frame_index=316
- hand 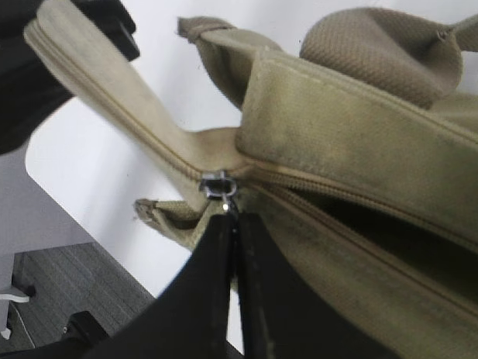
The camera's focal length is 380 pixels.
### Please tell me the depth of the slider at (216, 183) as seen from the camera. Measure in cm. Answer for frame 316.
roughly 11.4 cm

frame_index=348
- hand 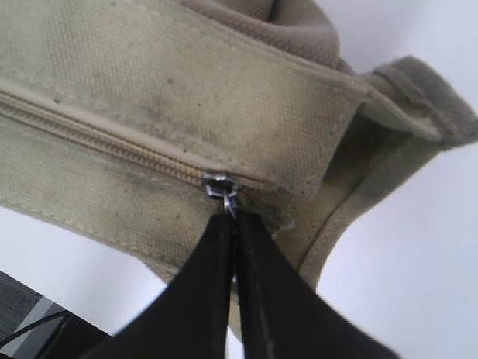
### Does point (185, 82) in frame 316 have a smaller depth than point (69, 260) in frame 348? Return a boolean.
false

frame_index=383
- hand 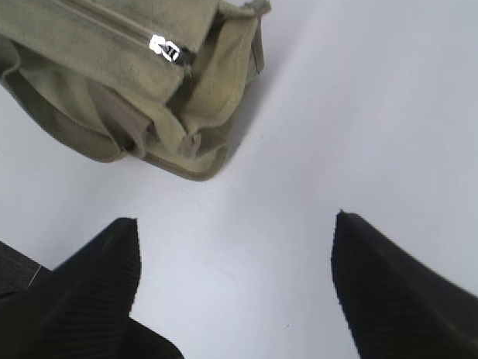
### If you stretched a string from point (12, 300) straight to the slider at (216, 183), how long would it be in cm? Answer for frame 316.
roughly 269.7 cm

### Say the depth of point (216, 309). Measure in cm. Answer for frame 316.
roughly 7.2 cm

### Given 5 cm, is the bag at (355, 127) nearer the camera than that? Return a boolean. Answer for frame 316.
false

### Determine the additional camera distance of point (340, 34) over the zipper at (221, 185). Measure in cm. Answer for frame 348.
roughly 14.6 cm

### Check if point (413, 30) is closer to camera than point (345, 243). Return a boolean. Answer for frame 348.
true

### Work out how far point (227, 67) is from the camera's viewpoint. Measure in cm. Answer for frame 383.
roughly 26.0 cm

